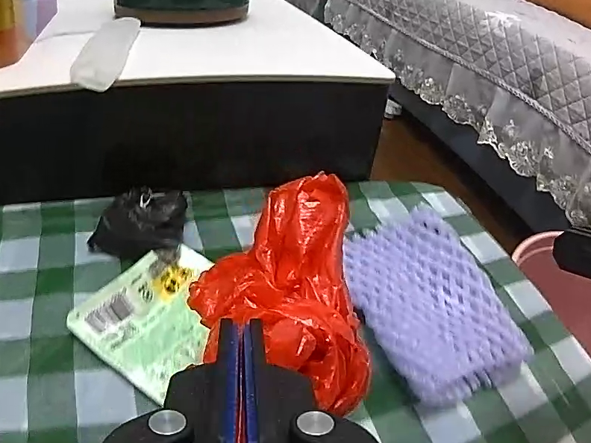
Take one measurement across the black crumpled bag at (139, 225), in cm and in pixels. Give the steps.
True size: about 6.0 cm
Edges: (98, 222), (183, 229)
Size in pixels = sqrt((183 - 98)^2 + (229 - 222)^2) = 85 px
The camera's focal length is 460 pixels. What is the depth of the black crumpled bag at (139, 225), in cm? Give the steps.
Depth = focal length * true size / size in pixels = 460 * 6.0 / 85 = 32.5 cm
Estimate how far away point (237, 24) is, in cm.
42.9
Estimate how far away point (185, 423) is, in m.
0.079
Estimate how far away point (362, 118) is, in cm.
35.5
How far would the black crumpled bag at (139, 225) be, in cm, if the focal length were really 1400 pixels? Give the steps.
Depth = focal length * true size / size in pixels = 1400 * 6.0 / 85 = 98.8 cm
